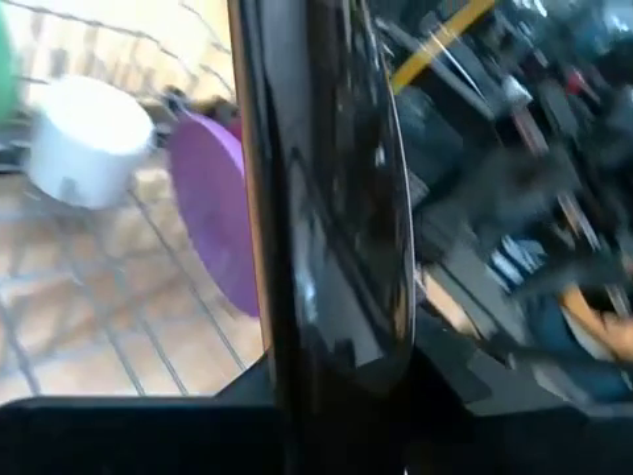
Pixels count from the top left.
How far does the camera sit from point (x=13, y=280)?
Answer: 0.374 m.
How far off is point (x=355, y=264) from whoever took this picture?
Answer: 0.063 m.
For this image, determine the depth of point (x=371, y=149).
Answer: 0.064 m.
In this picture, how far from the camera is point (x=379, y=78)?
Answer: 0.065 m.
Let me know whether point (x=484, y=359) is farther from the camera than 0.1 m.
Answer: No.
